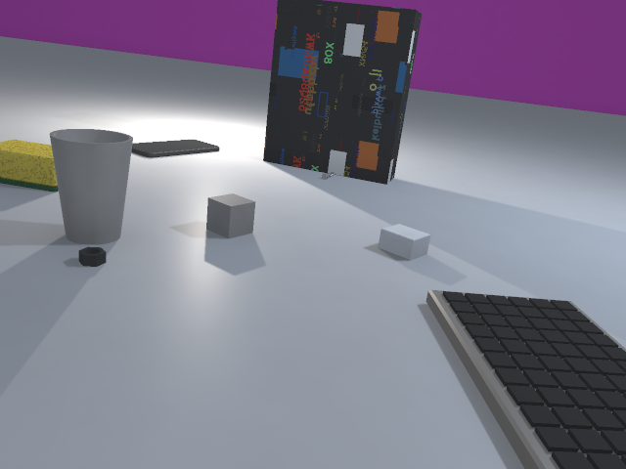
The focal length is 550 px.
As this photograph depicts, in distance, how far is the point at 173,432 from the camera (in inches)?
11.13

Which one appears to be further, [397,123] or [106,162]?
[397,123]

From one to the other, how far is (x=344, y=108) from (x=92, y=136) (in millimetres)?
452

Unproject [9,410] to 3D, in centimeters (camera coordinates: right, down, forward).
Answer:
(-15.8, 9.2, 28.3)

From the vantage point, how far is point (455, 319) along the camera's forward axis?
1.365ft

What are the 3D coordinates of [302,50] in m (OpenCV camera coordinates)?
(-0.016, -0.295, 0.873)

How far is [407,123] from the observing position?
176.8 cm

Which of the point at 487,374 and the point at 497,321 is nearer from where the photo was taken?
the point at 487,374

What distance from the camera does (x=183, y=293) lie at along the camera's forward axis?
1.423 ft

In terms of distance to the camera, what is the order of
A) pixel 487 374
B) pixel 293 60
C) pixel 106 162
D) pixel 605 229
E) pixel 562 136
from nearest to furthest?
pixel 487 374 < pixel 106 162 < pixel 605 229 < pixel 293 60 < pixel 562 136

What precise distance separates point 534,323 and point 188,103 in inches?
54.10

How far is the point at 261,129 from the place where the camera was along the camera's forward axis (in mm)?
1287

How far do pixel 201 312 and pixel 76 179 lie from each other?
0.18 metres

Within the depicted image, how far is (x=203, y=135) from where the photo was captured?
44.14 inches

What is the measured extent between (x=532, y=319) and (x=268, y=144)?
0.61m

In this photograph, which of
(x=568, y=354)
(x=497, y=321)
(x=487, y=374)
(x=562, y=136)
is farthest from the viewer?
(x=562, y=136)

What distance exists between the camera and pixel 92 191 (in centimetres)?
48.4

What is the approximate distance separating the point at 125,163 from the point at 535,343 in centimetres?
37.6

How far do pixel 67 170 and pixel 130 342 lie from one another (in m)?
0.20

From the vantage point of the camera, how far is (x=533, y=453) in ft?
0.92

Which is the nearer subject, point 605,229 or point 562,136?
point 605,229

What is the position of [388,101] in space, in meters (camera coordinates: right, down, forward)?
(0.118, -0.208, 0.851)

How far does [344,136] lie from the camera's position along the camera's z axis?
2.917 feet
